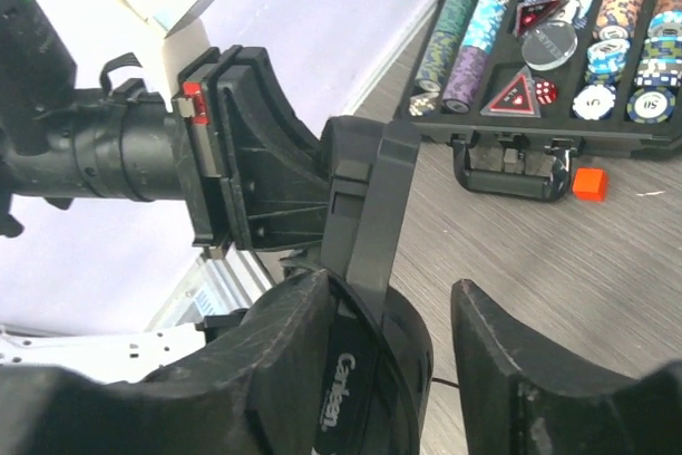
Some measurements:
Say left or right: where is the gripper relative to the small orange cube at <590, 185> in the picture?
Left

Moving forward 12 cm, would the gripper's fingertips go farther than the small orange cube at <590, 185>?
No

